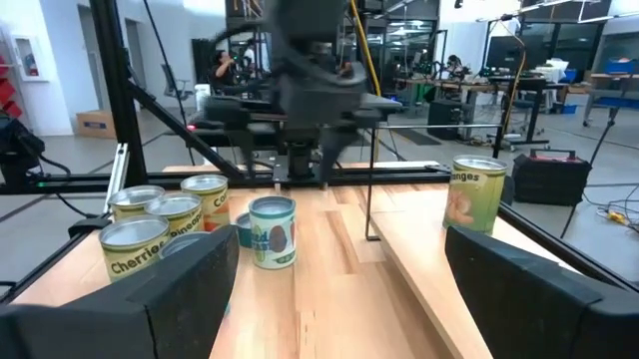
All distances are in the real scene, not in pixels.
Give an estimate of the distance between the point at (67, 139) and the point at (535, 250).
~5394 mm.
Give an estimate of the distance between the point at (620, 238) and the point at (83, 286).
~2853 mm.
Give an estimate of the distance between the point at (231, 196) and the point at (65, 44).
~5189 mm.
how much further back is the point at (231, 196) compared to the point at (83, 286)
~282 mm.
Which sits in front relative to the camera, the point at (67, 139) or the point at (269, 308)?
The point at (269, 308).
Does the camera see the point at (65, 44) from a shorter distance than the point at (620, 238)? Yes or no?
No.
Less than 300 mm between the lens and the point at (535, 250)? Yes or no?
No.
